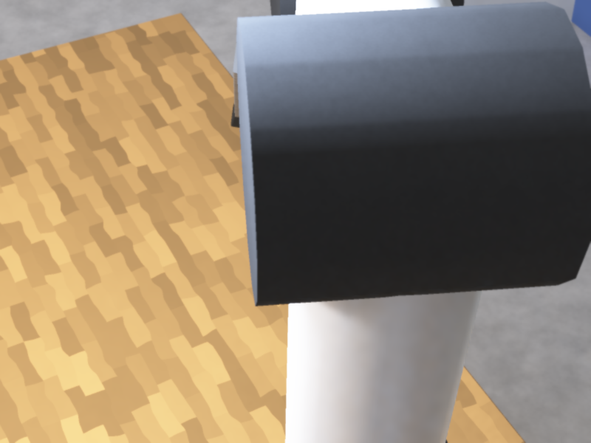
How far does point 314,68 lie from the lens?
0.394 meters

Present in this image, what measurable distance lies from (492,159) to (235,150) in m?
0.823

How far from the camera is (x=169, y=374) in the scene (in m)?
0.987

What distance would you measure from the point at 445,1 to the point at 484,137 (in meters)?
0.176

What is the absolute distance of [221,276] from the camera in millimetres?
1071

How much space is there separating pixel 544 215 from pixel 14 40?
262.9 cm

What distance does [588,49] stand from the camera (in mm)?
2860

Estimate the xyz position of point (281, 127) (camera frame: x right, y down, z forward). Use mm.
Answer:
(-4, -30, 385)

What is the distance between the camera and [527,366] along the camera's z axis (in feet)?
6.976

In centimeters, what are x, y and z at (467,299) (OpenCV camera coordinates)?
(6.6, 3.0, 46.5)

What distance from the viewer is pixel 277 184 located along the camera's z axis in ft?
1.267

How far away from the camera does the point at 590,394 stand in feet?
6.822

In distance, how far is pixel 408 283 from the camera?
16.39 inches

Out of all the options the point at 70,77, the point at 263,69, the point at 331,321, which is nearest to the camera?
the point at 263,69

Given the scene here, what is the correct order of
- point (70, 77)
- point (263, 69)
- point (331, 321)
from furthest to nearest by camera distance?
point (70, 77) > point (331, 321) > point (263, 69)

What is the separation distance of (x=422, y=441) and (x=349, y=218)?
185mm

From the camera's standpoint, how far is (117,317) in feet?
3.391

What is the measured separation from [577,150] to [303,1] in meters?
0.232

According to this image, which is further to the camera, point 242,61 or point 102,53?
point 102,53

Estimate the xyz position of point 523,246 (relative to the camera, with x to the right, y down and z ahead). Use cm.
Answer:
(7.6, 0.8, 40.4)

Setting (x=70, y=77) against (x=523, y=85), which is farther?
(x=70, y=77)

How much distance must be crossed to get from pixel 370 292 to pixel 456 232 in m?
0.040
